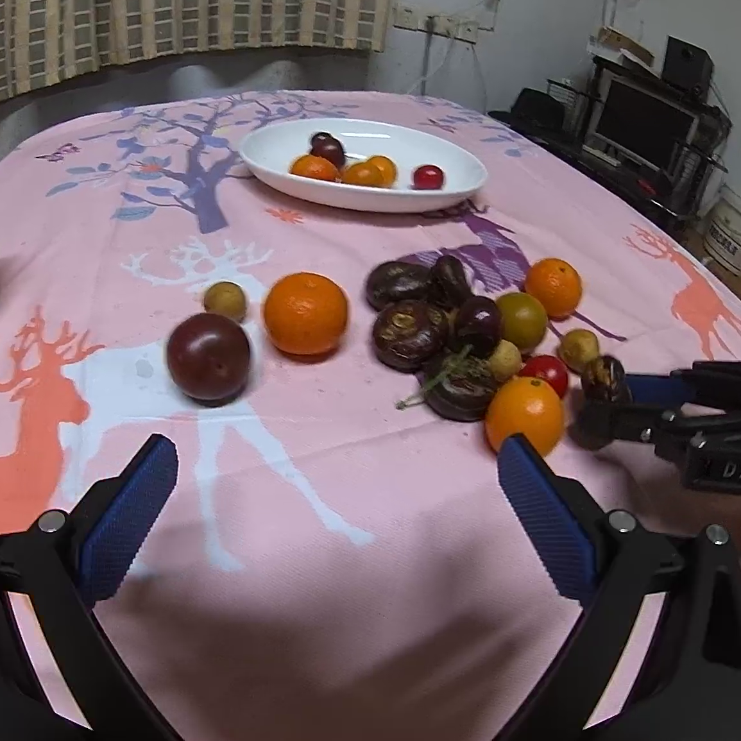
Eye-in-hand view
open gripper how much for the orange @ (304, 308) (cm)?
4.2 cm
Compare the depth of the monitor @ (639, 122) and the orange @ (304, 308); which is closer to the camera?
the orange
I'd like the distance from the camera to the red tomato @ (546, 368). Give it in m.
0.177 m
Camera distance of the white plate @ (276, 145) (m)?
0.407 m
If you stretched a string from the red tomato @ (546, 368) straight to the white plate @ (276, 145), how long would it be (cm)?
36.6 cm
